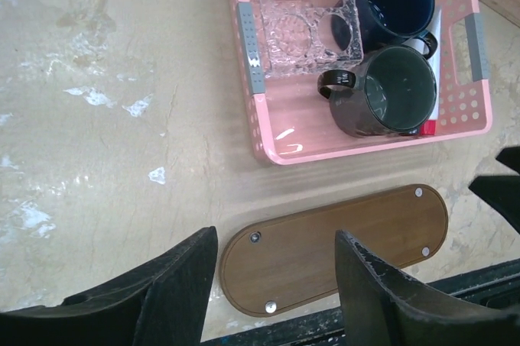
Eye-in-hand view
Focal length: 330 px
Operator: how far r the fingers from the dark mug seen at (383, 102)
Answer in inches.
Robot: 10.5 inches
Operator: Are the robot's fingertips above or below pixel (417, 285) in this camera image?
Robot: above
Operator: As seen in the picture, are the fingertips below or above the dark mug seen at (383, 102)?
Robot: below
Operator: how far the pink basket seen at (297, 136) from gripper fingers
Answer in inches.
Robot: 10.0 inches
